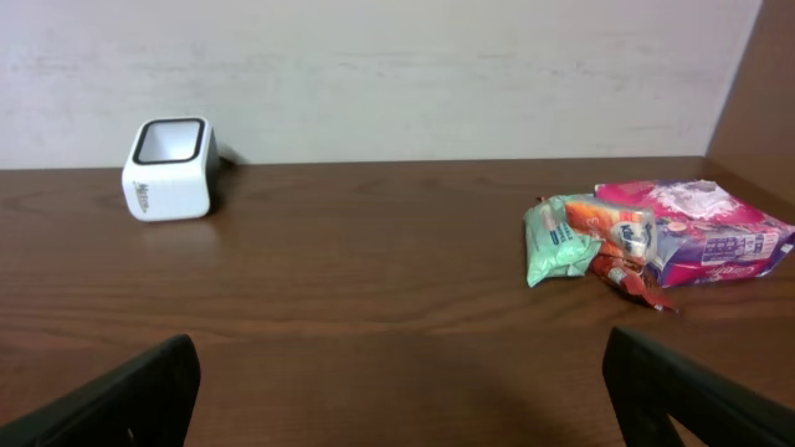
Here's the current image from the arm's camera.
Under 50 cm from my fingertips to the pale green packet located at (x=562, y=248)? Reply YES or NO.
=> YES
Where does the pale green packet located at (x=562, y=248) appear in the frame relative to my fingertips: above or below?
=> above
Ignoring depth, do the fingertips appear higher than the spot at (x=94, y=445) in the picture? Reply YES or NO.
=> YES
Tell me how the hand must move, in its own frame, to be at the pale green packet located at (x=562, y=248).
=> right by 15.3 cm, down by 10.5 cm, forward by 25.6 cm
